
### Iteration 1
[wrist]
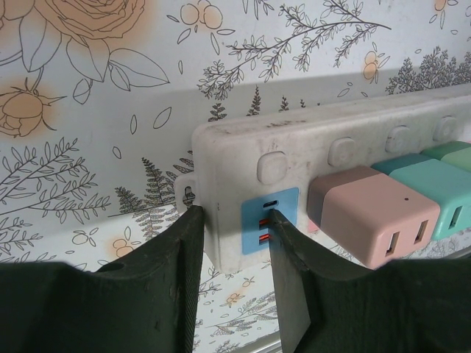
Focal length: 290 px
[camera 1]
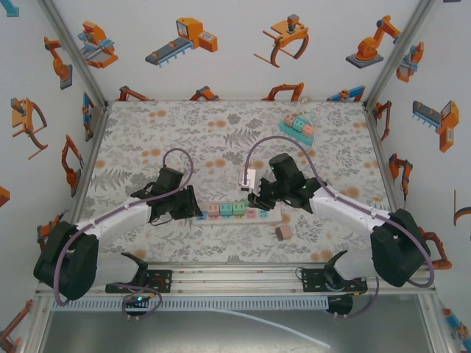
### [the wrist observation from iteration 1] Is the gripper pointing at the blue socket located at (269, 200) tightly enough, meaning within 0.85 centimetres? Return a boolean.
false


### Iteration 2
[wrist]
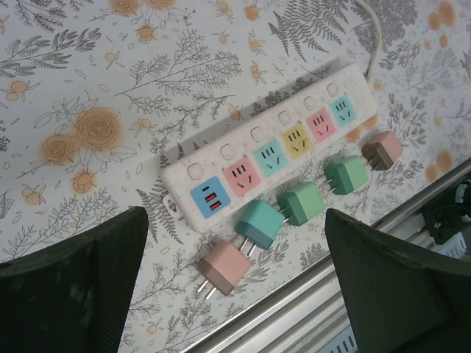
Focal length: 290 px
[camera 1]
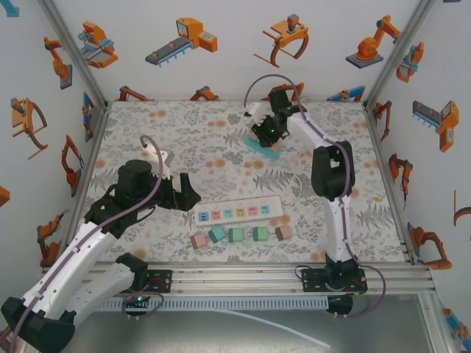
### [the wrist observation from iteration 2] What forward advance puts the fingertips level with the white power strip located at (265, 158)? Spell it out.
fifteen centimetres

